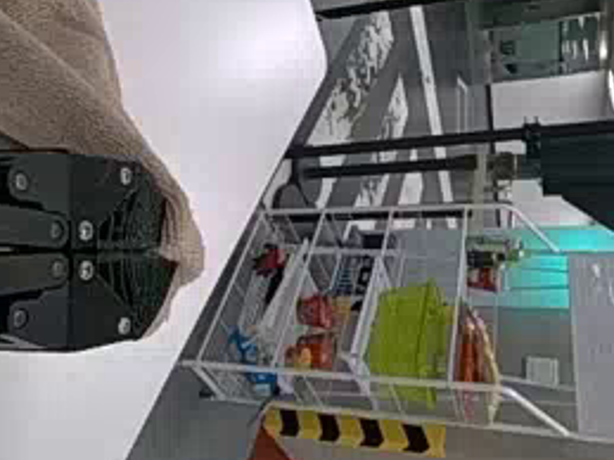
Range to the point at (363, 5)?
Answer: Maybe 182.9 cm.
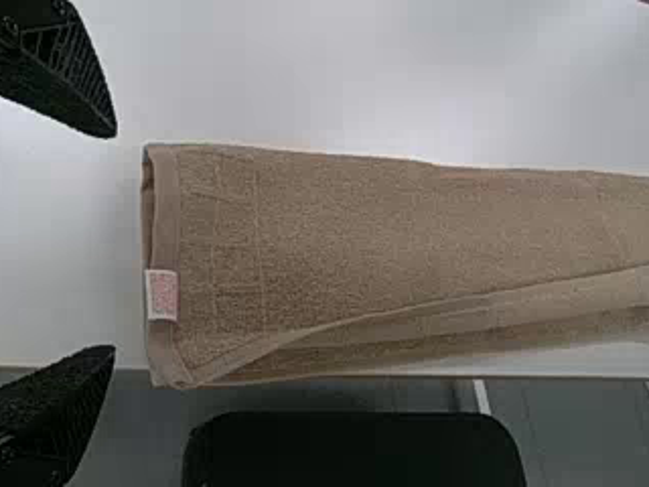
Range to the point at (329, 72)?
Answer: Maybe 39.3 cm.
